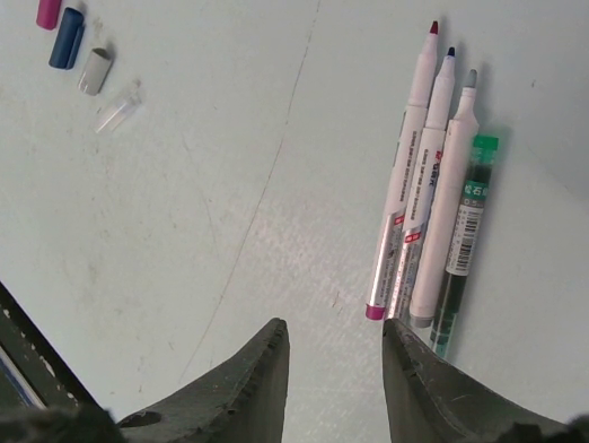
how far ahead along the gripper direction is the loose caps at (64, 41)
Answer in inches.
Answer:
9.5 inches.
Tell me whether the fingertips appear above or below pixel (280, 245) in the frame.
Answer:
Below.
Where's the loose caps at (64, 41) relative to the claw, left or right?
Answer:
Left.
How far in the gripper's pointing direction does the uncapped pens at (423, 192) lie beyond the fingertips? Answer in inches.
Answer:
3.1 inches.
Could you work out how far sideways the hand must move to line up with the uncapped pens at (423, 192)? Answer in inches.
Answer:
1.5 inches right.
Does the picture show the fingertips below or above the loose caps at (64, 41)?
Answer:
Below.
